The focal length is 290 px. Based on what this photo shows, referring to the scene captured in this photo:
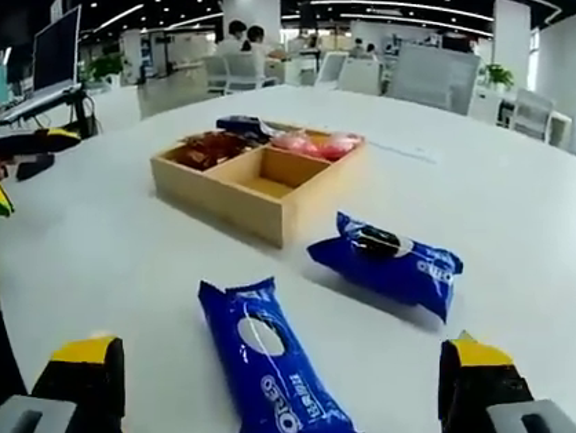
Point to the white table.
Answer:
(561, 276)

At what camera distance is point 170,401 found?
5.28 inches

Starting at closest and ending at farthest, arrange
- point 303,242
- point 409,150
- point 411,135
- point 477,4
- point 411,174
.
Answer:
point 303,242, point 411,174, point 409,150, point 411,135, point 477,4

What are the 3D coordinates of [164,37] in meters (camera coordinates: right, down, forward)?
(-2.457, -3.574, 4.633)

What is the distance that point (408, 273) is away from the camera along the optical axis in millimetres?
183

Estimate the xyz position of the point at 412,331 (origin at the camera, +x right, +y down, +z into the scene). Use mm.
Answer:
(87, 81, 179)

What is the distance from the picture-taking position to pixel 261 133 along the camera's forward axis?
14.31 inches

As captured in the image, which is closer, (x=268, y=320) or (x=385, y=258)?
(x=268, y=320)

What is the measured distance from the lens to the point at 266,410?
107 millimetres

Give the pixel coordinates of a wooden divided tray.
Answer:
(258,182)

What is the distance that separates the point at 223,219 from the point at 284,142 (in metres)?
0.123

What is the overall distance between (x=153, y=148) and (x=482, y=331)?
0.561 metres

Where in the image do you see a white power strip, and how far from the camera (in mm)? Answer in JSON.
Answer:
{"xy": [403, 152], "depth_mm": 476}

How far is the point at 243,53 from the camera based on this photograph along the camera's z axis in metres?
2.866

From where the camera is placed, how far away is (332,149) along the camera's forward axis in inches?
13.30

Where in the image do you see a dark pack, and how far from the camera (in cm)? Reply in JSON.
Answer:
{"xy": [244, 128], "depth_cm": 37.6}

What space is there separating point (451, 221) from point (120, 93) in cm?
217.5

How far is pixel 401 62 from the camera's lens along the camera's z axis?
117.8 cm

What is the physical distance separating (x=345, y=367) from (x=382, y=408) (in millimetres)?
36

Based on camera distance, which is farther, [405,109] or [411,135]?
[405,109]

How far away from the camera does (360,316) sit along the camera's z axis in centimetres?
19.3
